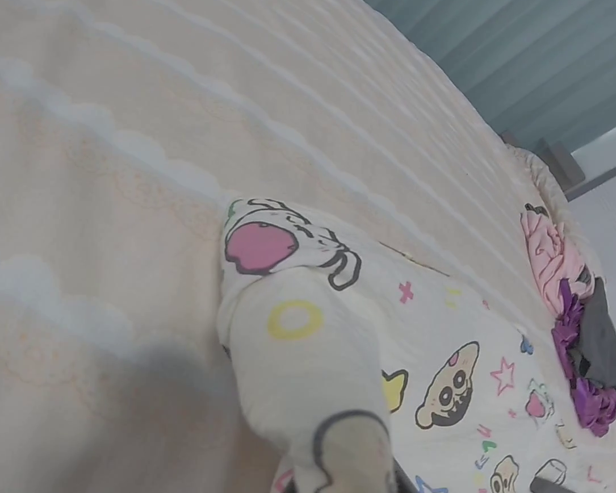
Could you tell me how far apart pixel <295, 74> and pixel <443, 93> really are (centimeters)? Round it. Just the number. 60
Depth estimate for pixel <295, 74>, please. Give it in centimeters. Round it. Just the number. 25
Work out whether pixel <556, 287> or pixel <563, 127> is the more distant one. pixel <563, 127>
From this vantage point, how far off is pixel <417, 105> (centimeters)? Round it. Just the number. 44
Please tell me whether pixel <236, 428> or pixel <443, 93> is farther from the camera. pixel <443, 93>
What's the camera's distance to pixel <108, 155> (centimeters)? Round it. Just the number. 12
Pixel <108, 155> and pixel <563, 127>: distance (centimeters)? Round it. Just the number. 198
